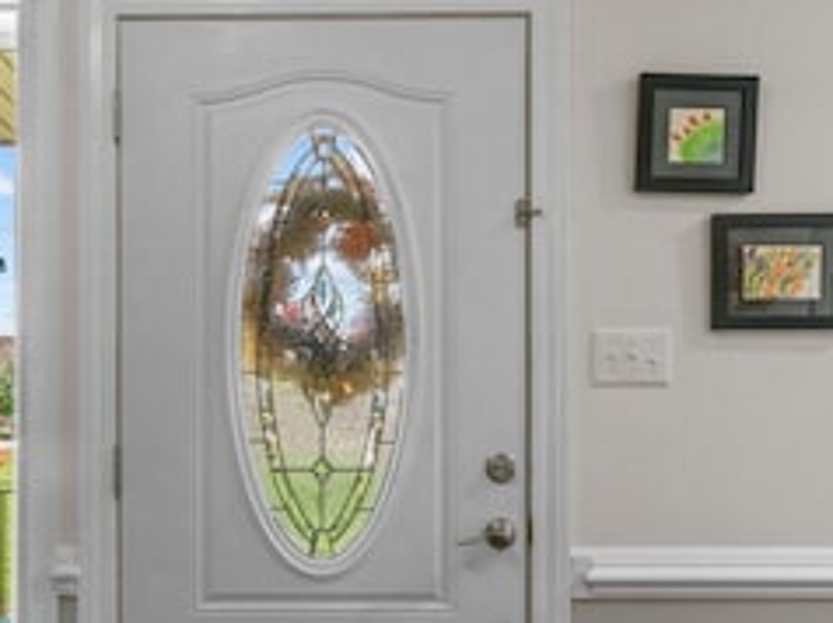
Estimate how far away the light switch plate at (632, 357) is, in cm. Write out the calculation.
Opposite edges: (590, 357), (673, 357)
True span ≈ 19.0 cm
Span in the image = 673 - 590 = 83 px
Focal length ≈ 1240 px
Depth = focal length * true span / span in the image = 1240 * 19.0 / 83 = 283.9 cm
